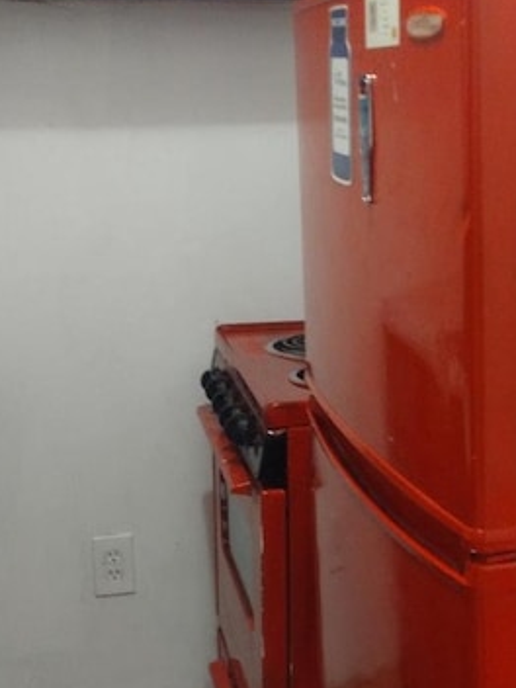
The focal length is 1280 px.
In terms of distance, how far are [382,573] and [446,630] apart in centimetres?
16

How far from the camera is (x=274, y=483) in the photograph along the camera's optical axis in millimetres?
1877

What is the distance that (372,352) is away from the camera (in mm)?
1212

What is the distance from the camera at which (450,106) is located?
3.21 feet

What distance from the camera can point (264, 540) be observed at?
6.18 feet

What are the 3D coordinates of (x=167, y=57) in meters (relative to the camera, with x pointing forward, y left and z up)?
(2.59, 0.18, 0.57)

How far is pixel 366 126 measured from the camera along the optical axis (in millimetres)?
1166

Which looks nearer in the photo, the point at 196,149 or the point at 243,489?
the point at 243,489

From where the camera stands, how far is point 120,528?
9.02 ft

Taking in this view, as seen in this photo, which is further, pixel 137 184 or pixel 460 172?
pixel 137 184

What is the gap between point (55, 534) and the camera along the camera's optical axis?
273 centimetres

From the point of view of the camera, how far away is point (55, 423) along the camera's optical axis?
8.82 feet

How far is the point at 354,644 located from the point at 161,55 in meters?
1.55

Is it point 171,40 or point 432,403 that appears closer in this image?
point 432,403

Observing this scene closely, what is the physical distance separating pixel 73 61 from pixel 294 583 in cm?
120

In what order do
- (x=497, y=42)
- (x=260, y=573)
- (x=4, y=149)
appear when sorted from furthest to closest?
1. (x=4, y=149)
2. (x=260, y=573)
3. (x=497, y=42)

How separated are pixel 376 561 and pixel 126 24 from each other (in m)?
1.62

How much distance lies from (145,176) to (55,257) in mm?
244

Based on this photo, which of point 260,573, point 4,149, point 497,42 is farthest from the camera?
point 4,149

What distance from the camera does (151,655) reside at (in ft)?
9.21

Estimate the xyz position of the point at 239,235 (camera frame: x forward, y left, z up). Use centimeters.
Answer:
(268, 4, 22)

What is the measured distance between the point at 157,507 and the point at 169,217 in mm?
616

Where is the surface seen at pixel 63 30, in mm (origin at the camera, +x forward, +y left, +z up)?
(2549, 378, 613)
